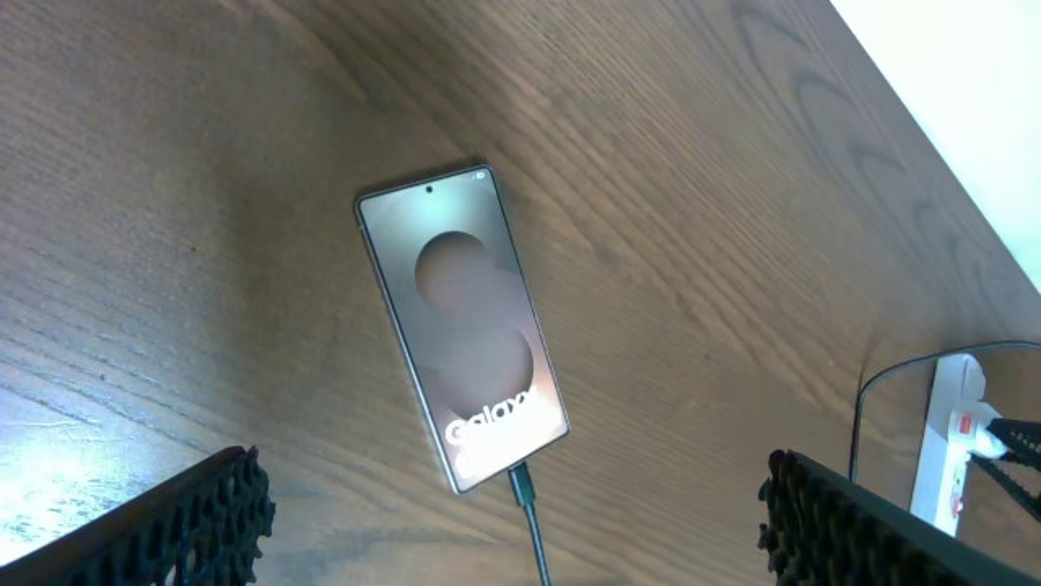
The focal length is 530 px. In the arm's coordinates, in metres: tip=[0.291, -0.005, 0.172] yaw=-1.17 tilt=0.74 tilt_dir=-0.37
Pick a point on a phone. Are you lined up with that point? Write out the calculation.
Phone: pixel (435, 230)
Going straight down, the gripper lands at: (314, 380)
Offset right in the picture ≈ 0.054 m
Offset up in the picture ≈ 0.075 m
Picture right, in the arm's axes = (cos(yaw), sin(yaw)) = (cos(-1.17), sin(-1.17)) = (0.390, -0.921)
Picture up, in the arm's axes = (-sin(yaw), cos(yaw)) = (0.921, 0.390)
Move = offset right × picture right + offset up × picture up = 0.054 × (0.390, -0.921) + 0.075 × (0.921, 0.390) = (0.090, -0.020) m
Goal = tip + move = (0.291, -0.005) + (0.090, -0.020) = (0.381, -0.025) m
Length of the move = √(0.090² + (-0.020)²) = 0.092 m
Lined up (within 0.02 m)? 0.092 ≥ 0.02, so no
